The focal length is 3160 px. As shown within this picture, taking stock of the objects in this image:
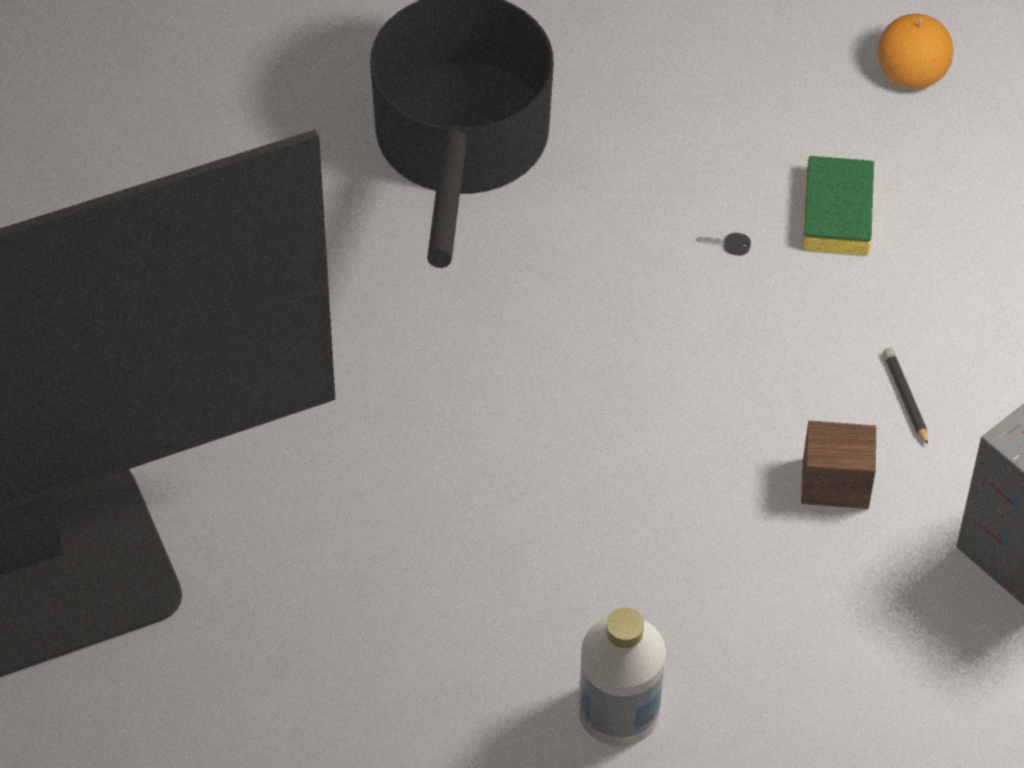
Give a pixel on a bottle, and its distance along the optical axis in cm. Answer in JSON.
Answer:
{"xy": [621, 678], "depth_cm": 252.2}

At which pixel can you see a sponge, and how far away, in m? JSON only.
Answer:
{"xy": [838, 205], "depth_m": 2.906}

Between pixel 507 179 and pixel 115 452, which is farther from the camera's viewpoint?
pixel 507 179

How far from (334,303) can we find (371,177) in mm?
151

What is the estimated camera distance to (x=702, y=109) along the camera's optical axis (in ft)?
9.869

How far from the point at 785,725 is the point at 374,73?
72.9 centimetres

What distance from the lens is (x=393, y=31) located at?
9.701 ft

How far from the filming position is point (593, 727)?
2.593 metres

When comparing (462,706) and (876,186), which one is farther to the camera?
(876,186)

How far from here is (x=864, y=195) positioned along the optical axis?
9.558ft

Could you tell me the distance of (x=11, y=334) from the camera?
2420mm

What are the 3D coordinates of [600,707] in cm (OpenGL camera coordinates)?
(7.2, -26.2, -256.0)

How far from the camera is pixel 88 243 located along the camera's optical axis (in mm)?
2374

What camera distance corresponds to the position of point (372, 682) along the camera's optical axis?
2.635 metres

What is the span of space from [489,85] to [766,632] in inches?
25.64

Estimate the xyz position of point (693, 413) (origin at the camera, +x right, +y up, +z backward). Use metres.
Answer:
(0.161, -0.026, -2.799)

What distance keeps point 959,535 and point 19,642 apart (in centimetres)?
80.2

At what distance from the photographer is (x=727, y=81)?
9.938ft

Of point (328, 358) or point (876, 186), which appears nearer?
point (328, 358)
